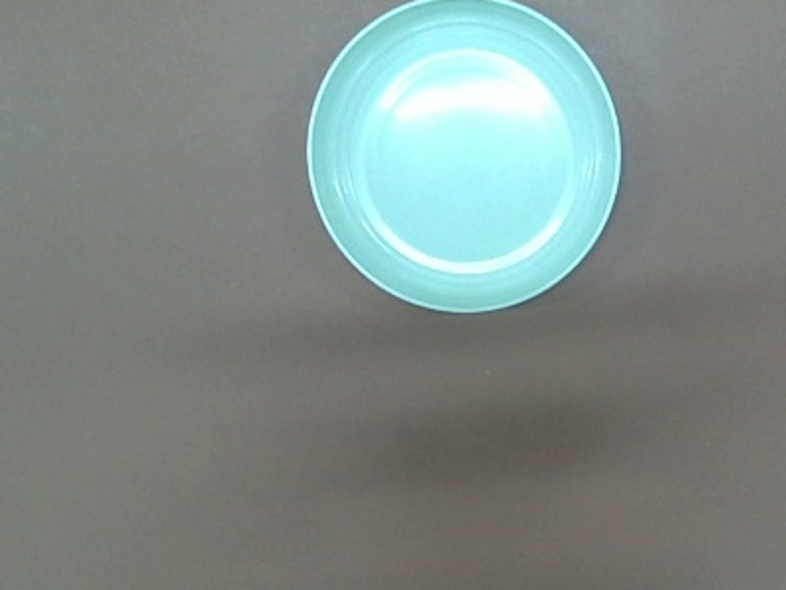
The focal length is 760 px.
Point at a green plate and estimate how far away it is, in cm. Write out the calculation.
Position in the image: (464, 154)
Edges: (307, 153), (621, 153)
Apparent size = 621 - 307 = 314 px
Physical size ≈ 19.8 cm
Distance from the camera = focal length * physical size / apparent size = 760 * 19.8 / 314 = 47.9 cm
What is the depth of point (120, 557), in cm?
55.8
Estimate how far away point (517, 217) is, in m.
0.507
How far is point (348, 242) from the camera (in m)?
0.491
